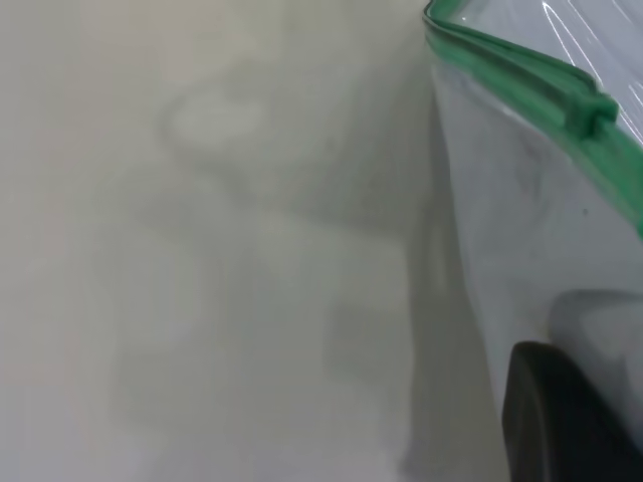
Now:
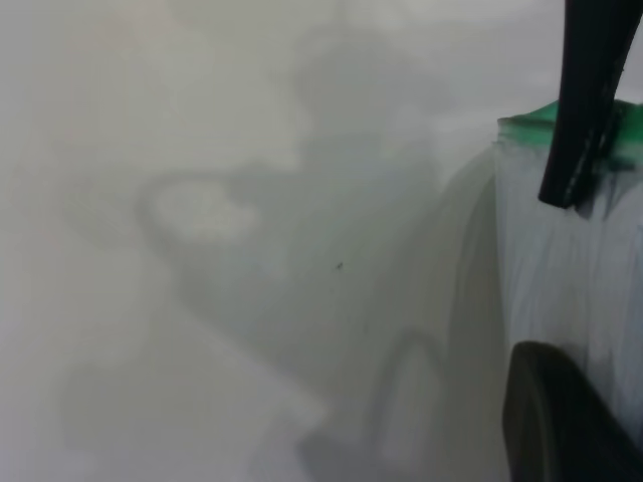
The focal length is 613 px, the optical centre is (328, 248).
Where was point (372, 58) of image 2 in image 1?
out of view
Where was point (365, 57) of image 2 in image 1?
out of view
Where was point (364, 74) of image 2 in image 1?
out of view
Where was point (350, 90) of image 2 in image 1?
out of view
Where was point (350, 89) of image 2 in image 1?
out of view
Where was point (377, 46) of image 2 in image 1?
out of view
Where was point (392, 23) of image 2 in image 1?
out of view
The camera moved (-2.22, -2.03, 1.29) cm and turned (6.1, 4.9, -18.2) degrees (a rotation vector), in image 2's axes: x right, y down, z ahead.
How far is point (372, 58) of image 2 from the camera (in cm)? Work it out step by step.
Match in image 1: out of view, so can't triangulate
Depth by eye ≈ 32.9 cm
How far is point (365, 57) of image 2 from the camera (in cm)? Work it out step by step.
Match in image 1: out of view, so can't triangulate
Depth by eye ≈ 32.9 cm
